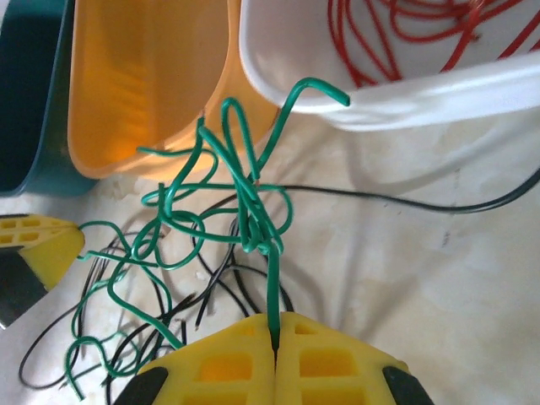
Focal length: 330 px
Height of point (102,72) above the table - 0.044 m
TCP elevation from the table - 0.097 m
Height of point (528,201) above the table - 0.000 m
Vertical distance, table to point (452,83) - 0.064 m
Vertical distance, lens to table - 0.180 m
